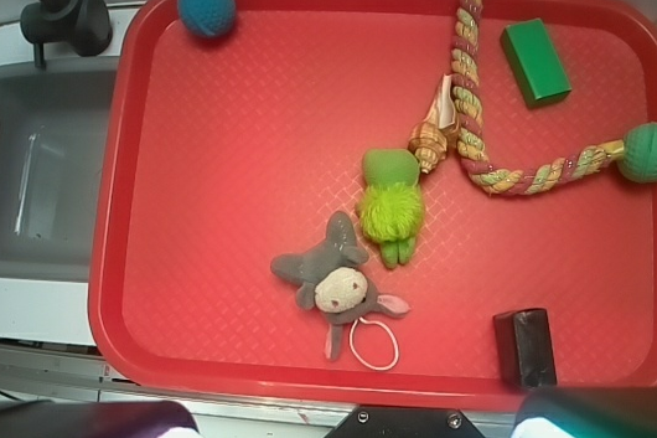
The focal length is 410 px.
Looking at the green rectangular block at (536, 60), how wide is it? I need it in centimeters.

roughly 3.6 centimeters

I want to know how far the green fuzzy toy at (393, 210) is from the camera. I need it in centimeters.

roughly 26.1 centimeters

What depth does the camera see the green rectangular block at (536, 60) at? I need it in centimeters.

roughly 29.1 centimeters

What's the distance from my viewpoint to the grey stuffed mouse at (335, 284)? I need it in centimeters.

roughly 25.3 centimeters

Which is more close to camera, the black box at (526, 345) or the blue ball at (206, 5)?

the black box

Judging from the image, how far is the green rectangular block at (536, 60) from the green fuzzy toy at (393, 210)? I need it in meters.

roughly 0.164 meters

